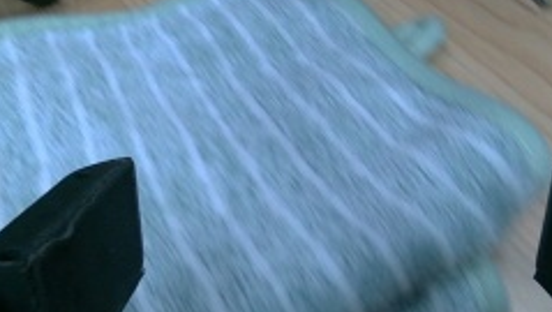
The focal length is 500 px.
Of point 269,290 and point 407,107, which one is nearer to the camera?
point 269,290

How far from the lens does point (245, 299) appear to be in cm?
11.8

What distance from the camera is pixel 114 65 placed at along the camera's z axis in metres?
0.181

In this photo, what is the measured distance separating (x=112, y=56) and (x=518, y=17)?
0.164 meters

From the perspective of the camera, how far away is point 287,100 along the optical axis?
16.4cm

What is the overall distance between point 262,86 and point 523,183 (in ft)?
0.283

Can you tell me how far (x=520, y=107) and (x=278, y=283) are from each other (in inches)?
4.74

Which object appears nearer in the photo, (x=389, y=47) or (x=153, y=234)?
(x=153, y=234)

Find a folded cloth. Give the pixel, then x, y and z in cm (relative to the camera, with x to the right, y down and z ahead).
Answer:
(236, 181), at (-1.1, 0.7, 14.1)

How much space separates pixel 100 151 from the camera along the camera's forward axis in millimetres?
156

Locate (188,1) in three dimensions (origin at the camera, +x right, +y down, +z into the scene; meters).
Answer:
(-0.036, -0.063, 0.209)

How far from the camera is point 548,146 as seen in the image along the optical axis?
0.172 metres

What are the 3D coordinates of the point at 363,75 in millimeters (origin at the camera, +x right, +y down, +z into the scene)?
(30, -27, 169)

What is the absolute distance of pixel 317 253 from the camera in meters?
0.121

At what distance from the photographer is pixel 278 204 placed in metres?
0.133

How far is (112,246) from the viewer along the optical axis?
0.080 m

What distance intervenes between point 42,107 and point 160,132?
0.138ft

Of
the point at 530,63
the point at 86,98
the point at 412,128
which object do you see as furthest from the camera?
the point at 530,63
